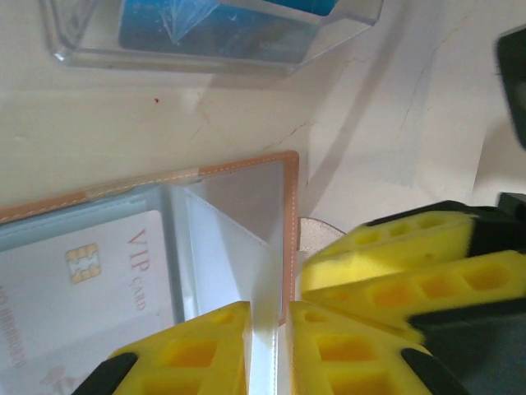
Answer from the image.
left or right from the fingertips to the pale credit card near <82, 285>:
Left.
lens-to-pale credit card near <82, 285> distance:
9.9 cm.
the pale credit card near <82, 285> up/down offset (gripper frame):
0.5 cm up.
